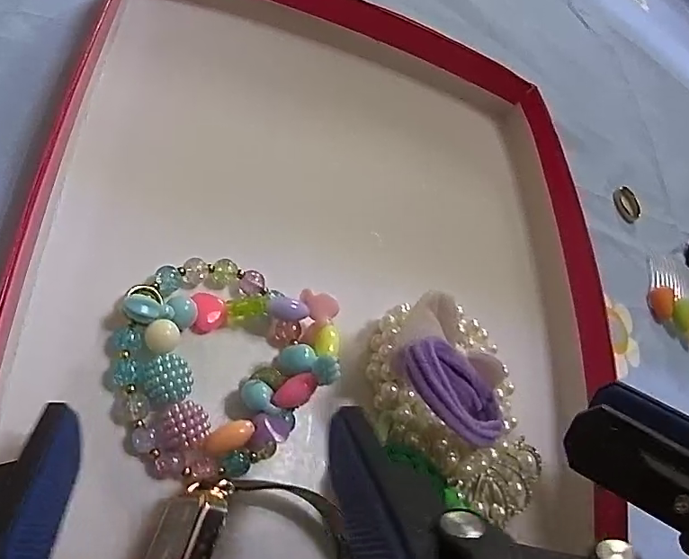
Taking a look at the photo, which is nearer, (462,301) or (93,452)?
(93,452)

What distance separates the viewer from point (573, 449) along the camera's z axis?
0.140 metres

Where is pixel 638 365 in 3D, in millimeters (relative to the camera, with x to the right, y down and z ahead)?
(161, 44, 266)

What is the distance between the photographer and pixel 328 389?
17.2cm

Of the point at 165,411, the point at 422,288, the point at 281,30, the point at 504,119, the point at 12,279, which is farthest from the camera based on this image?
the point at 504,119

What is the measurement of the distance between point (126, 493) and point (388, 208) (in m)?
0.142

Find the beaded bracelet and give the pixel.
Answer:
[221,373]

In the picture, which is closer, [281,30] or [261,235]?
[261,235]

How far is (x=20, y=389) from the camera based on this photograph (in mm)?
125

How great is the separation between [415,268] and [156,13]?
0.489ft

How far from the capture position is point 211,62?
0.208 meters

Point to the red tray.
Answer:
(86, 81)

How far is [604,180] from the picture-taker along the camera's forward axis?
0.323 metres

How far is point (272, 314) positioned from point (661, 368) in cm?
24.0

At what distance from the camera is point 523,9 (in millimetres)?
373

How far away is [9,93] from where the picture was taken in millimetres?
159

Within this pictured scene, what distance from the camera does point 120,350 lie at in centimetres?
14.1

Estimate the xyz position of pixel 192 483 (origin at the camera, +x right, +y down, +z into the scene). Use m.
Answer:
(-0.038, 0.054, 0.136)

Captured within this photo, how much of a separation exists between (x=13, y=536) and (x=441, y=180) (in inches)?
8.49
